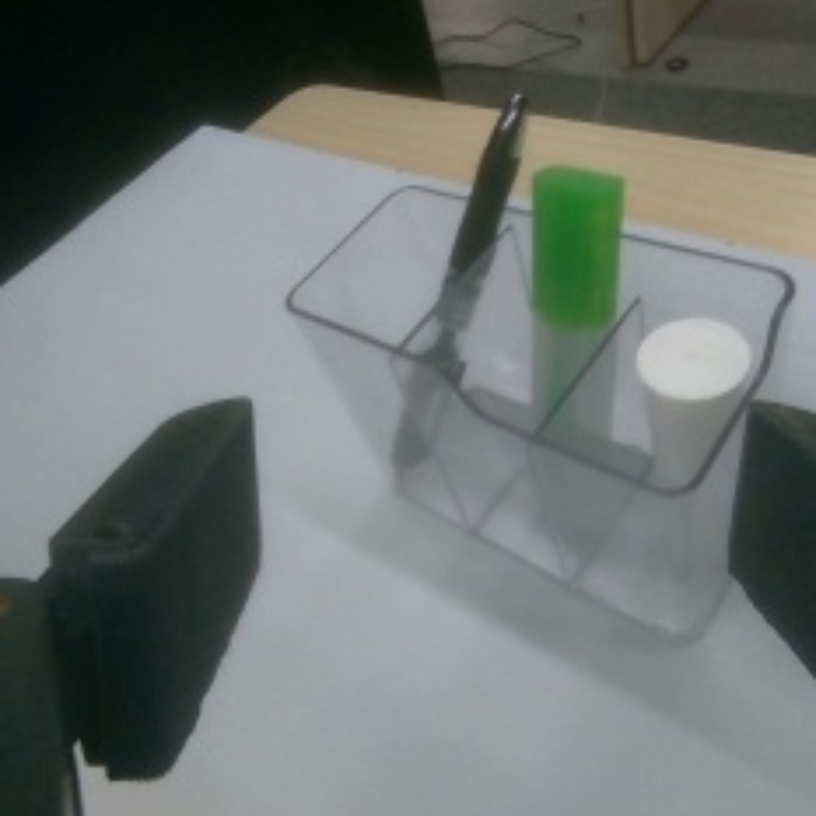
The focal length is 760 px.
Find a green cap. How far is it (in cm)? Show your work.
Position in the image: (579, 194)
Opposite edges: (577, 169), (577, 323)
Span in pixels = 323 − 169 = 154 px
Actual span ≈ 4.3 cm
Distance from the camera = focal length × actual span ÷ span in pixels = 760 × 4.3 ÷ 154 = 21.2 cm
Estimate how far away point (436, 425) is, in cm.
22.2
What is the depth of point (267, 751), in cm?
24.6
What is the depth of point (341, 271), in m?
0.24
